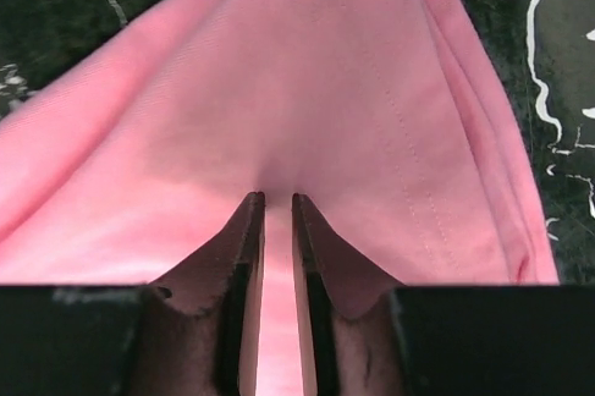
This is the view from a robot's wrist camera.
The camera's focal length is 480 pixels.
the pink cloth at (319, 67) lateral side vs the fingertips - Right
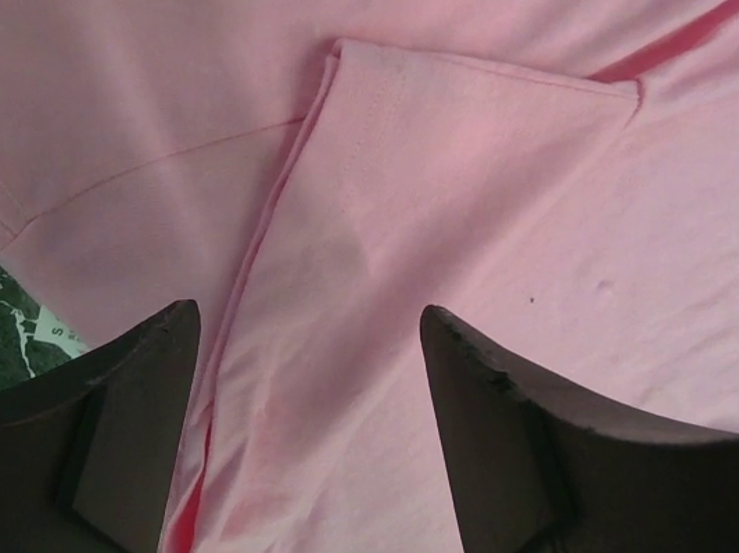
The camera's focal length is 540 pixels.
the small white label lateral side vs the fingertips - Left
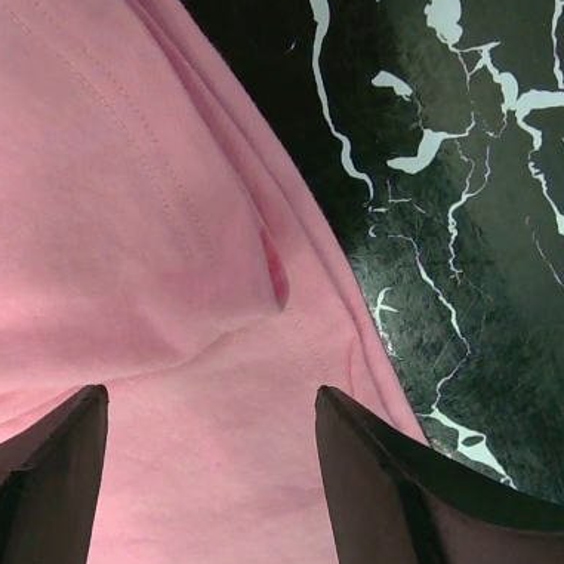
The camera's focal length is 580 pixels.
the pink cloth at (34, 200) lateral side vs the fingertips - Left
